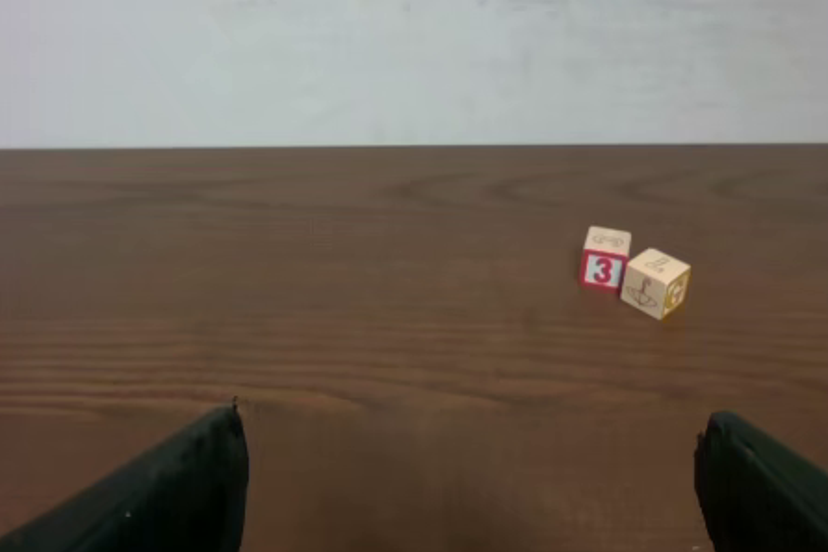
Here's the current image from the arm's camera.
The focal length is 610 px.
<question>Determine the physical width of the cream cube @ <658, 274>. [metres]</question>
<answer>around 0.039m</answer>
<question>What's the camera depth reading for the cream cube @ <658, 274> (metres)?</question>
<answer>around 0.374m</answer>
